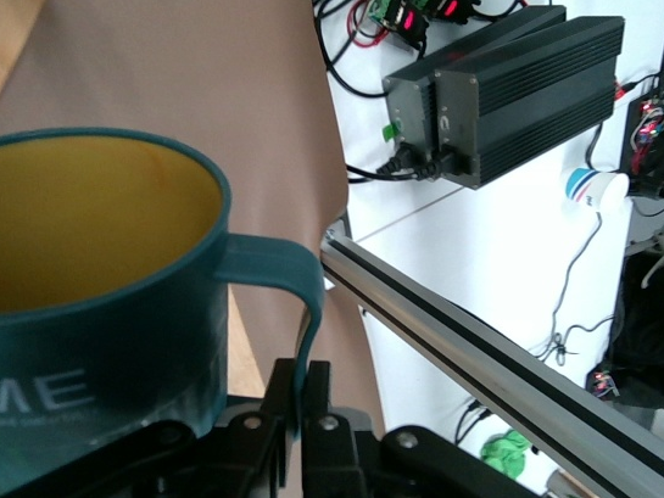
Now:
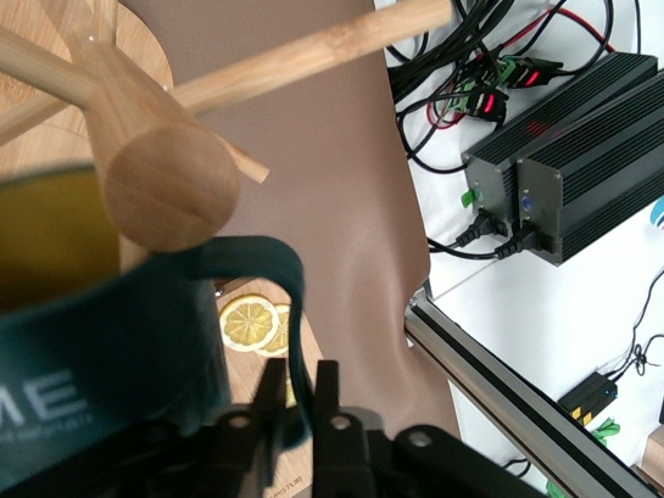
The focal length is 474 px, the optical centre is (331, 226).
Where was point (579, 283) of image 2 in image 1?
[501, 252]
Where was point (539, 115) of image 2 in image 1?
[457, 48]
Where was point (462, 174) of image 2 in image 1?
[383, 103]
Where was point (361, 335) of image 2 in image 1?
hidden
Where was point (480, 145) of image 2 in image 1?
[401, 71]
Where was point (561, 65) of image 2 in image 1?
[478, 2]
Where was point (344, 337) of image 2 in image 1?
hidden
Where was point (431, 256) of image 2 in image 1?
[350, 186]
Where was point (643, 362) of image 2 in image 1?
[563, 351]
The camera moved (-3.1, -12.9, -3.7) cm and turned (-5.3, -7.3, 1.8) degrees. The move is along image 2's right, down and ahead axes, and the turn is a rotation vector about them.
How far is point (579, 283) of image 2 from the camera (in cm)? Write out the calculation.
In image 1: (501, 252)
Lens distortion: small
Corrected for the turn = (501, 252) rotated by (5.3, 7.3, -1.8) degrees = (573, 202)
Parallax in y = 202 - 283 = -81 px
Pixels from centre = 202 - 226 = -24 px
Depth = (focal length * move down - pixels from centre * move ahead) / parallax = (474 * (-12.9) - (-24) * (-3.7)) / (-81) = (-6114.6 - 88.8) / (-81) = -6203.4 / (-81) = 76.6 cm
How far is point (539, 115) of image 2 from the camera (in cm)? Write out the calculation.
In image 1: (457, 48)
Lens distortion: small
Corrected for the turn = (457, 48) rotated by (5.3, 7.3, -1.8) degrees = (524, -19)
Parallax in y = -19 - 115 = -134 px
Pixels from centre = -19 - 226 = -245 px
Depth = (focal length * move down - pixels from centre * move ahead) / parallax = (474 * (-12.9) - (-245) * (-3.7)) / (-134) = (-6114.6 - 906.5) / (-134) = -7021.1 / (-134) = 52.4 cm
